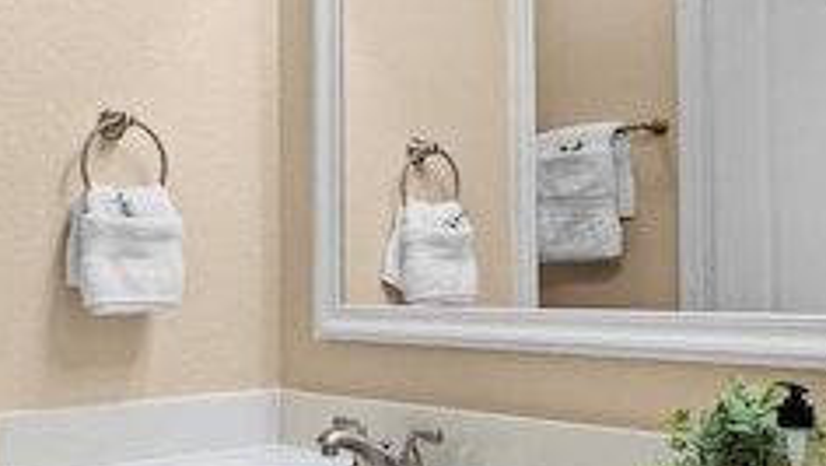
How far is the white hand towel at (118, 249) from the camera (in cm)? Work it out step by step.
Edges: (126, 185), (126, 315)
Physical size ≈ 19.7 cm
Apparent size = 315 - 185 = 130 px
Focal length ≈ 1120 px
Depth = focal length × physical size / apparent size = 1120 × 19.7 / 130 = 169.7 cm
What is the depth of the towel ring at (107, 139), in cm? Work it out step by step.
Edges: (79, 150), (168, 151)
Physical size ≈ 14.0 cm
Apparent size = √((168 - 79)² + (151 - 150)²) = 89 px
Depth = focal length × physical size / apparent size = 1120 × 14.0 / 89 = 176.2 cm
